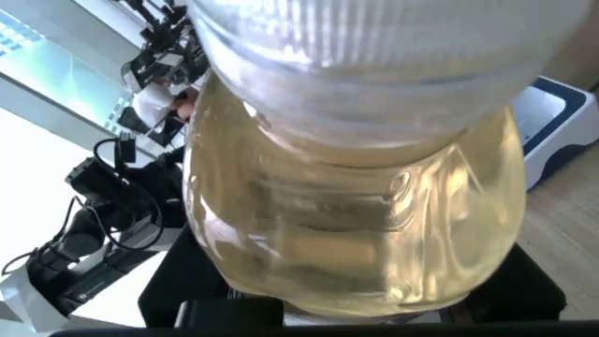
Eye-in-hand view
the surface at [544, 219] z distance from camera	34.7 cm
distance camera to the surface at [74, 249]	50.9 cm
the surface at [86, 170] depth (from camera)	47.2 cm
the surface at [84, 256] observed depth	53.3 cm
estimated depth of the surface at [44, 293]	52.6 cm
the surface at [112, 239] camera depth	51.1 cm
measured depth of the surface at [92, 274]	53.5 cm
